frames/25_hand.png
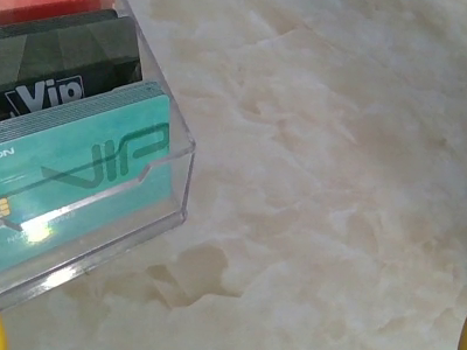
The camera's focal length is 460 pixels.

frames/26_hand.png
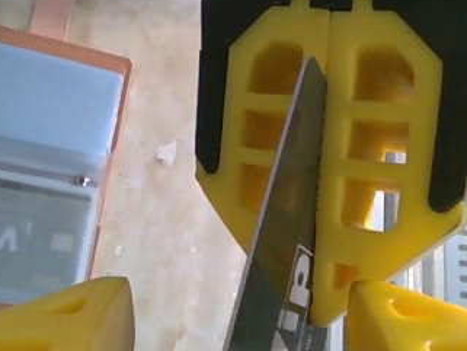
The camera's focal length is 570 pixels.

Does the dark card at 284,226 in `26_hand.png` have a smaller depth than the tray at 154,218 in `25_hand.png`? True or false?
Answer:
True
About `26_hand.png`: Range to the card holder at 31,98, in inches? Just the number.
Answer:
12.6
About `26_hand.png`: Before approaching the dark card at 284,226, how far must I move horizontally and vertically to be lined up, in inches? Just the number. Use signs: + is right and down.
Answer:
[0.3, -0.5]
